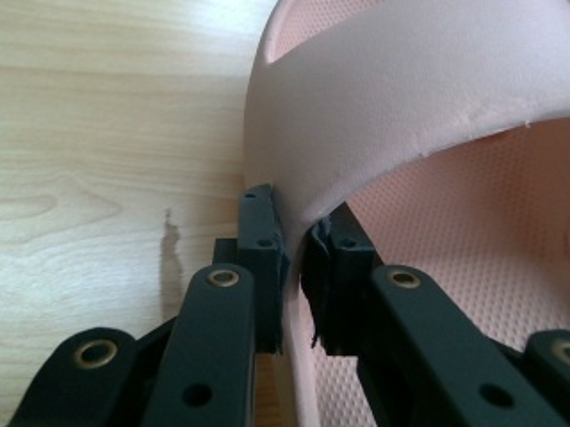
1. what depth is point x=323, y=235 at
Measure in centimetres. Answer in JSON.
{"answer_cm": 8.7}
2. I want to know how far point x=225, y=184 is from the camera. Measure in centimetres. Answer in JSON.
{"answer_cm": 17.9}
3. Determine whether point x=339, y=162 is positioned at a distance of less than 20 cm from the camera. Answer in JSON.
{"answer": true}
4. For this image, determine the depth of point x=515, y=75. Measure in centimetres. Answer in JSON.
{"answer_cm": 8.1}
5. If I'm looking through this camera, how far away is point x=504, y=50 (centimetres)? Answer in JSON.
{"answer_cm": 8.4}
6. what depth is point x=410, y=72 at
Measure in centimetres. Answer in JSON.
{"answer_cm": 8.5}
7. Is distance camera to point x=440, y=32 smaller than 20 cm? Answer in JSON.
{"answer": true}
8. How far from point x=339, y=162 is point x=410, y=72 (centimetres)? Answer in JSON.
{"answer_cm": 2.4}
